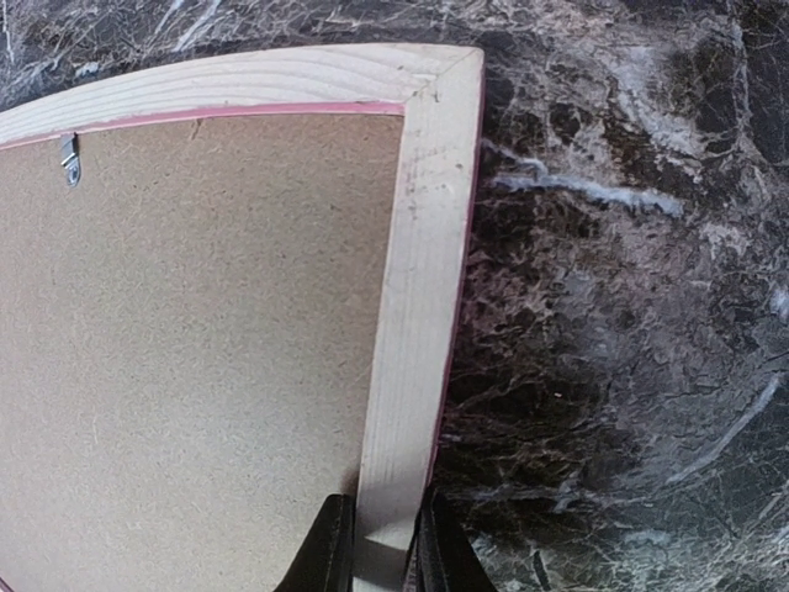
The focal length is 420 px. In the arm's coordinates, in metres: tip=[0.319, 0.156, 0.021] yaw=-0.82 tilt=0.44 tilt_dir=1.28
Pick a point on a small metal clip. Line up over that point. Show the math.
Small metal clip: pixel (69, 154)
Where the gripper would land: (394, 489)
Error right in the image ≈ -0.112 m
Error up in the image ≈ 0.100 m
Image right, in the arm's axes = (cos(yaw), sin(yaw)) = (cos(-0.82), sin(-0.82)) = (0.682, -0.731)
Image up, in the arm's axes = (-sin(yaw), cos(yaw)) = (0.731, 0.682)
Move = error right × image right + error up × image up = -0.112 × (0.682, -0.731) + 0.100 × (0.731, 0.682) = (-0.003, 0.150) m
Target = tip + move = (0.319, 0.156) + (-0.003, 0.150) = (0.316, 0.306) m
Distance to move = √((-0.003)² + 0.150²) = 0.150 m
Lined up before moving (within 0.02 m)? 0.150 ≥ 0.02, so no
